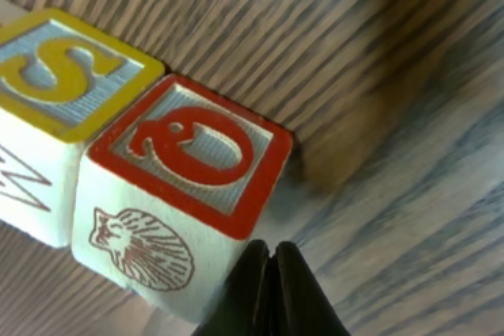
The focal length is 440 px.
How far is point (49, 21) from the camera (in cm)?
9.1
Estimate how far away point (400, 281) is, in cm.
10.4
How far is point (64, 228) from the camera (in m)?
0.083
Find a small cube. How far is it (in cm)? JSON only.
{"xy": [182, 165], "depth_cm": 7.8}
